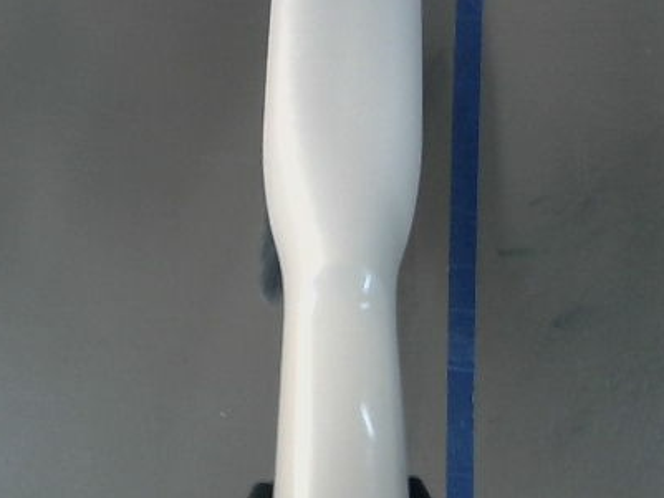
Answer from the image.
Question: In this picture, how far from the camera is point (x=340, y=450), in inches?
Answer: 5.3 in.

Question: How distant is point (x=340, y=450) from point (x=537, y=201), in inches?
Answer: 7.0 in.

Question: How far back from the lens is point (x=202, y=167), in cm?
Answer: 27.3 cm.

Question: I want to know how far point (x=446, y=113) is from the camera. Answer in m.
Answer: 0.286 m.

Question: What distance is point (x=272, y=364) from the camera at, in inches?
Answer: 10.7 in.

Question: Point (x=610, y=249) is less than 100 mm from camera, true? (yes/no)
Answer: No.

